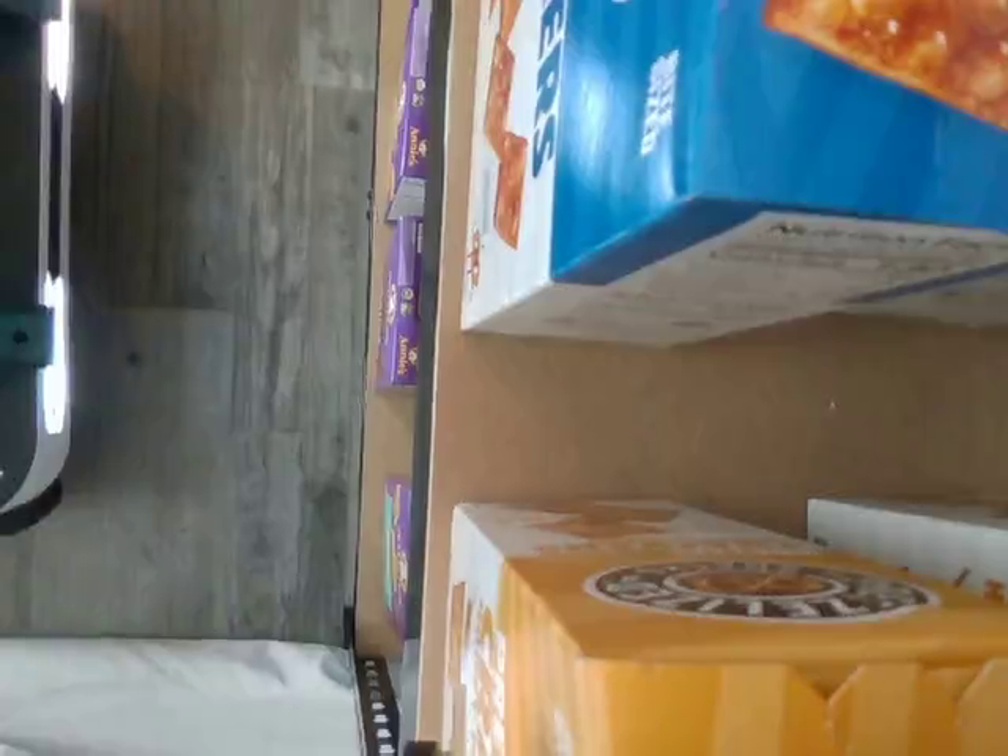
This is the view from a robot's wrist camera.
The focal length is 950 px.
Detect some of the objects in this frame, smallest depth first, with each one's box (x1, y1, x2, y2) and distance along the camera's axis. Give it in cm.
1. blue cracker box: [463, 0, 1008, 345], 13.6 cm
2. white box: [808, 499, 1008, 600], 25.6 cm
3. purple box: [378, 219, 422, 389], 77.3 cm
4. purple box: [387, 0, 430, 220], 77.6 cm
5. purple box: [384, 477, 411, 639], 85.7 cm

